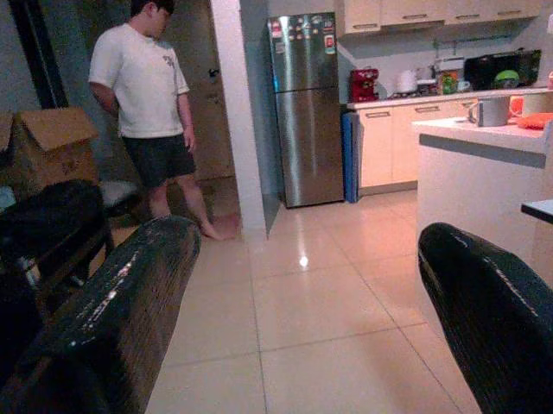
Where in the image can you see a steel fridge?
(311, 103)

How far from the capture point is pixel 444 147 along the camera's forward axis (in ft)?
3.363

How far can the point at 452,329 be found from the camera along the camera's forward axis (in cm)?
8.5

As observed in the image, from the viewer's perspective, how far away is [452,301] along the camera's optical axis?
8.5 centimetres

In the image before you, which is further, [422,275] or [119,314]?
[422,275]

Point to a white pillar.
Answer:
(243, 121)

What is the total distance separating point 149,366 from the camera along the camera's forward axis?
0.069 m

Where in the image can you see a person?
(151,96)

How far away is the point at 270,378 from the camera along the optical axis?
1.126 metres

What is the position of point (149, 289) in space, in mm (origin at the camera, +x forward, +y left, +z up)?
(72, 26, -17)

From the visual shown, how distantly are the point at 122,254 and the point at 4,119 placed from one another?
143.8 centimetres

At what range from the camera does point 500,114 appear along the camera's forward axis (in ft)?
3.031

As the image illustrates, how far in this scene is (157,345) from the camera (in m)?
0.072

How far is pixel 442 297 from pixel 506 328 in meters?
0.023

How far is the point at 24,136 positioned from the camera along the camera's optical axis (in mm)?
1224

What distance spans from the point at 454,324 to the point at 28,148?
1.501 m

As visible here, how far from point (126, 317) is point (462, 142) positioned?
105.5 cm

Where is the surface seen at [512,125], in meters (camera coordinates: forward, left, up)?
(0.913, -0.607, 0.212)

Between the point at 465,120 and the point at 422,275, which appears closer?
the point at 422,275

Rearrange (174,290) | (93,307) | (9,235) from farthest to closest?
(9,235), (174,290), (93,307)
